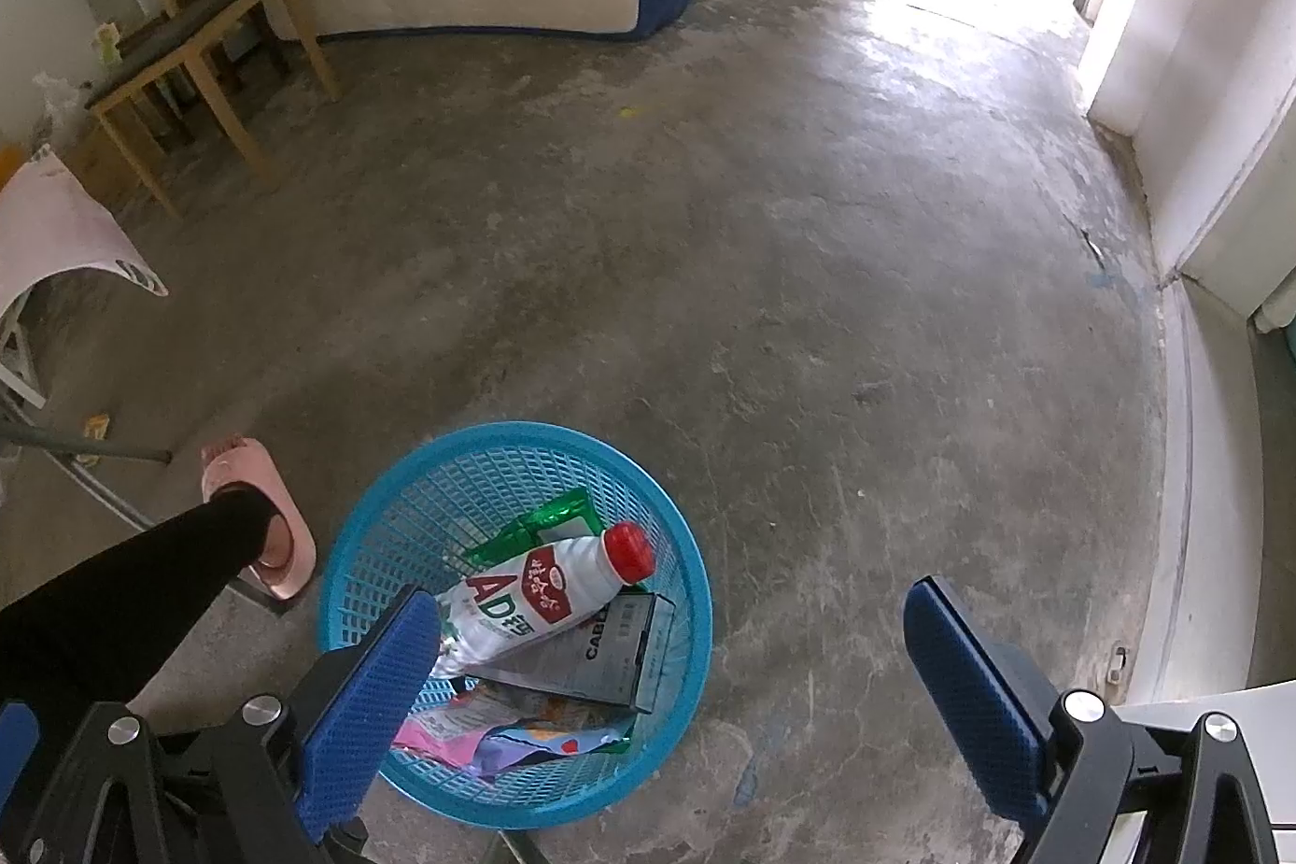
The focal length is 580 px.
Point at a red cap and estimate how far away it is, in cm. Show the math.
Location: (629, 548)
Edges: (616, 524), (643, 579)
Size in the image = √((643 − 616)² + (579 − 524)²) = 61 px
Actual size ≈ 3.9 cm
Distance = focal length × actual size / size in the image = 580 × 3.9 / 61 = 37.1 cm
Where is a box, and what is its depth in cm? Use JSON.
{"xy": [609, 658], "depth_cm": 34.8}
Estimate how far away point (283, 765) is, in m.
0.058
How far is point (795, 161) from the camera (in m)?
0.762
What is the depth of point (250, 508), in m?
0.489
